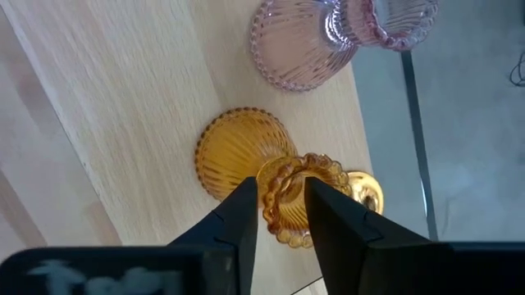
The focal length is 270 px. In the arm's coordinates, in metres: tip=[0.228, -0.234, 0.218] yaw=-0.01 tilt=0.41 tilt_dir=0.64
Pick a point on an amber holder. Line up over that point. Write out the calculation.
Amber holder: pixel (244, 148)
Where the gripper would land: (284, 188)
Error right in the image ≈ -0.002 m
Error up in the image ≈ 0.010 m
Image right, in the arm's axes = (cos(yaw), sin(yaw)) = (cos(-0.01), sin(-0.01)) = (1.000, -0.010)
Image up, in the arm's axes = (-sin(yaw), cos(yaw)) = (0.010, 1.000)
Move = error right × image right + error up × image up = -0.002 × (1.000, -0.010) + 0.010 × (0.010, 1.000) = (-0.002, 0.010) m
Target = tip + move = (0.228, -0.234) + (-0.002, 0.010) = (0.226, -0.224) m
Length of the move = √((-0.002)² + 0.010²) = 0.010 m
Lined up already (within 0.02 m)? 0.010 < 0.02, so yes
